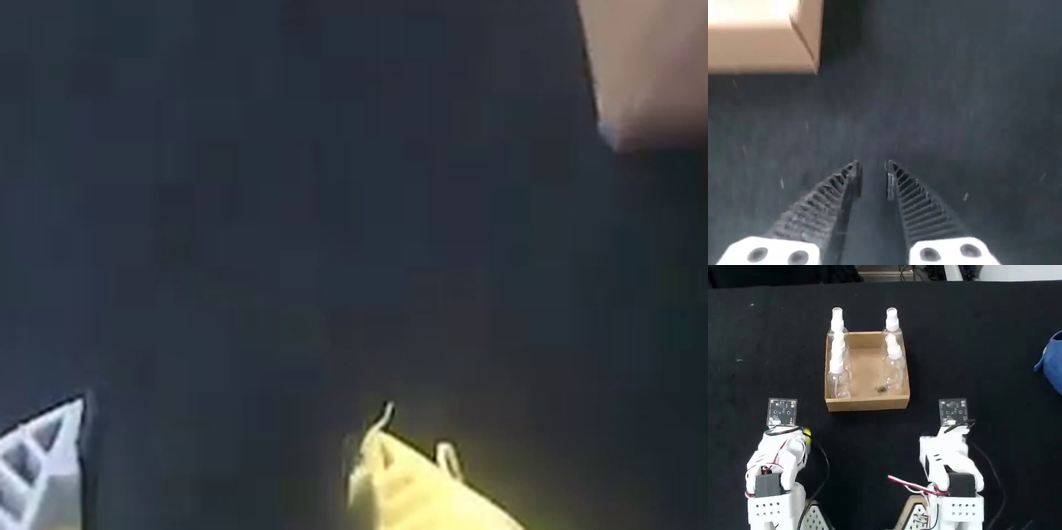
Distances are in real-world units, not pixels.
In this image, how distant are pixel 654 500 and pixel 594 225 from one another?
0.038m

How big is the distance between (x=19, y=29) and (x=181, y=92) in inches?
1.13

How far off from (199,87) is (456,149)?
0.040m

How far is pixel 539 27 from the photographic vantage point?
184 mm

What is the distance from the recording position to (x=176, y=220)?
17.5cm

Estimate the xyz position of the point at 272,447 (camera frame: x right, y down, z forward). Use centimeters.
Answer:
(-1.1, 2.6, 16.7)

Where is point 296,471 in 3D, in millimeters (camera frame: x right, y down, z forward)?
(-8, 29, 167)

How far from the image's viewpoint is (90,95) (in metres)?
0.180

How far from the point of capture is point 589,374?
0.171 metres

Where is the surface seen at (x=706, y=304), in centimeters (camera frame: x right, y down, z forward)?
(4.9, 0.5, 17.3)

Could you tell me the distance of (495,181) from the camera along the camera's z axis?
177 mm

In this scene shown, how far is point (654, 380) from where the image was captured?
17.1 centimetres

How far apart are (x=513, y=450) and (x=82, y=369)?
62 mm

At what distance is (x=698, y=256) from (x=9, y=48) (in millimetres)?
108

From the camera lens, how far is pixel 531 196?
177 millimetres

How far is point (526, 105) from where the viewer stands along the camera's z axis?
0.180 metres

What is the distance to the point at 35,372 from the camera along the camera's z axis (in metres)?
0.169
